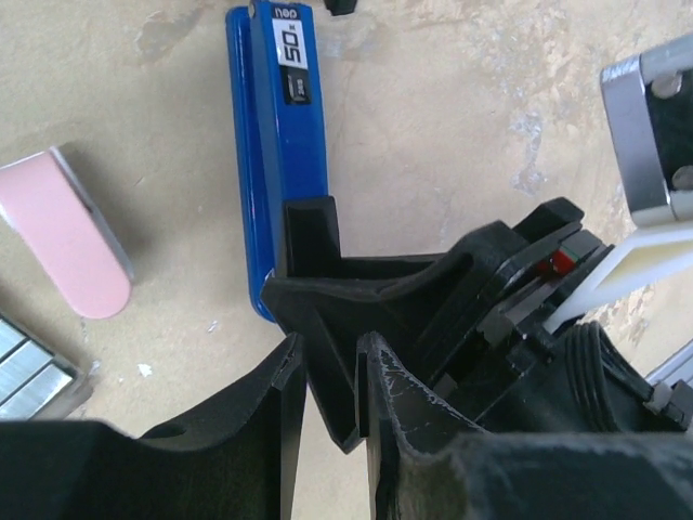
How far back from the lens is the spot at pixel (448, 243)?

30.1 centimeters

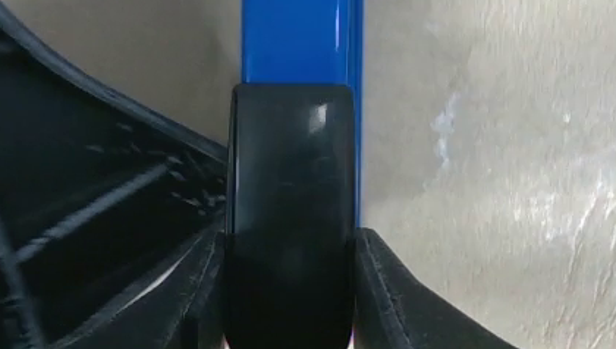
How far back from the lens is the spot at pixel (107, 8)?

18.8 centimeters

